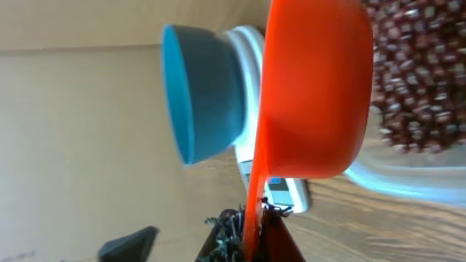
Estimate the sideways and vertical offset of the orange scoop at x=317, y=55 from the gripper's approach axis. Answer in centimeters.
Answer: Right 1.5 centimeters and up 4.0 centimeters
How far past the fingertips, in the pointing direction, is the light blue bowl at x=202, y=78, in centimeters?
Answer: 26.8 centimeters
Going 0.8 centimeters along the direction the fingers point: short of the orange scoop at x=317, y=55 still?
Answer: Yes
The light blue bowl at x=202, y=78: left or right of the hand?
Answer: Left
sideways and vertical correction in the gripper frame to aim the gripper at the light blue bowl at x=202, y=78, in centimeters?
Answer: Left 5.8 centimeters and down 6.8 centimeters
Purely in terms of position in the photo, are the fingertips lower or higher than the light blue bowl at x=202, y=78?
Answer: Lower
